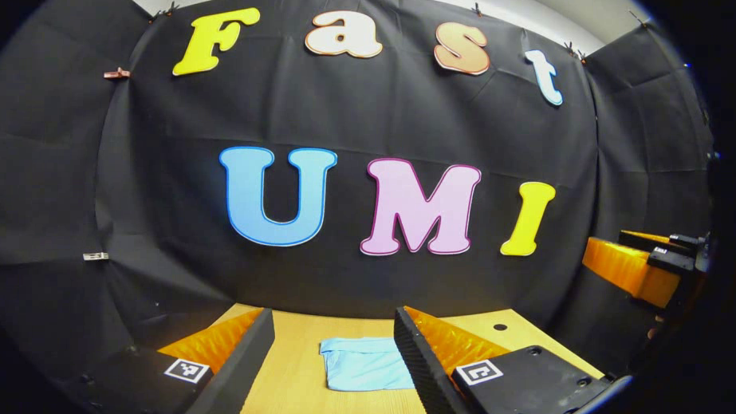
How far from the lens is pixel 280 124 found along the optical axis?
26.32 inches

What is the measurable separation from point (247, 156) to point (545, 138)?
99.7 cm

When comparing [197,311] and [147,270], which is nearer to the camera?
[147,270]

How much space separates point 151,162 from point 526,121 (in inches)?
51.54

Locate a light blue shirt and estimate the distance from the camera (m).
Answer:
(364, 365), 0.575 m

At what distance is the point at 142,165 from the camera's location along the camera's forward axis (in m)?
0.641

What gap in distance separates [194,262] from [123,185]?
0.420 m

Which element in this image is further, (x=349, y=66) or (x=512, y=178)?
(x=512, y=178)

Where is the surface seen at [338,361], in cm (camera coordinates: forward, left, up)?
(58.7, 6.8, -48.5)

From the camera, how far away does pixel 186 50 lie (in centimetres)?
56.7

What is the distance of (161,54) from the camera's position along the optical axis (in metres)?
0.549

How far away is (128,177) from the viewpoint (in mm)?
608

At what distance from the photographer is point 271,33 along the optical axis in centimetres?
60.1

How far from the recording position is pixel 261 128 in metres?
0.663

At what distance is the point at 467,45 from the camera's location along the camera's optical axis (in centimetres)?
67.2

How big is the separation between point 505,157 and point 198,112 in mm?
994

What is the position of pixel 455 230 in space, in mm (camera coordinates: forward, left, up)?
(781, -277, -84)
